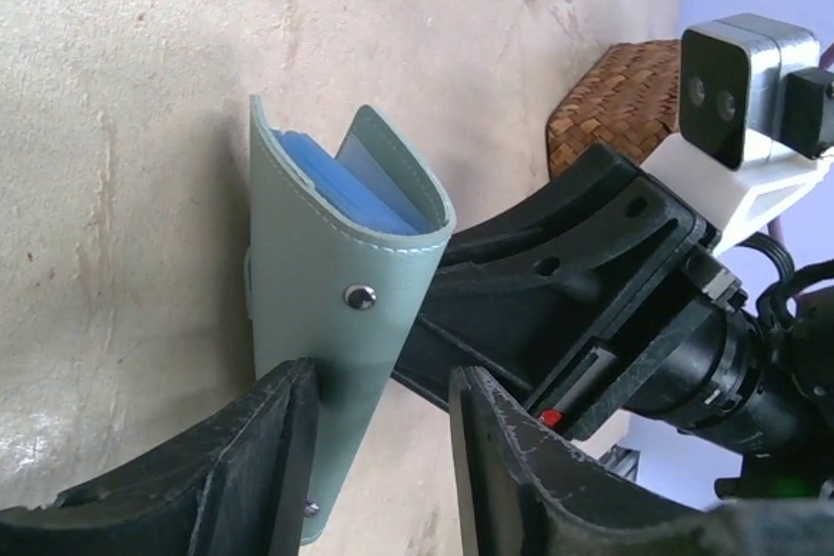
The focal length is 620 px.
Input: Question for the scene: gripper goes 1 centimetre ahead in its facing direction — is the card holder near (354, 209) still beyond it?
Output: yes
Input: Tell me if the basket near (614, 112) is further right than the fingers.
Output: yes
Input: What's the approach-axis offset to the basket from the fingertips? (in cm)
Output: The fingertips would draw level with the basket after a forward move of 25.8 centimetres.
